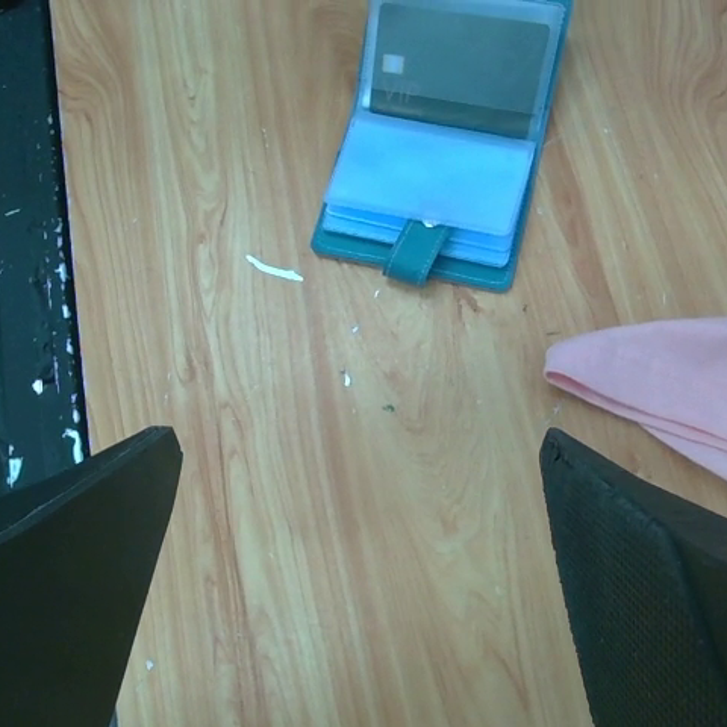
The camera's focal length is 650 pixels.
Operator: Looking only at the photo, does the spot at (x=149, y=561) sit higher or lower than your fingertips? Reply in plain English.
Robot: The spot at (x=149, y=561) is lower in the photo.
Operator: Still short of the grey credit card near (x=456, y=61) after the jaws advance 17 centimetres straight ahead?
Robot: yes
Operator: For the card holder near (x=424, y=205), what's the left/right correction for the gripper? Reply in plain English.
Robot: Taken left-right from the claw, the card holder near (x=424, y=205) is located 29 millimetres to the right.
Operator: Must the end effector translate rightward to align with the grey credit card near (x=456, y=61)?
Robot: yes
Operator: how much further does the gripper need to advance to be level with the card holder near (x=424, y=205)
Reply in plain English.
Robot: Along where the gripper points, the separation between its tips and the card holder near (x=424, y=205) is 184 millimetres.
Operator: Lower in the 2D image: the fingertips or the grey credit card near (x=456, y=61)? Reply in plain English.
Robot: The fingertips are lower in the 2D image.
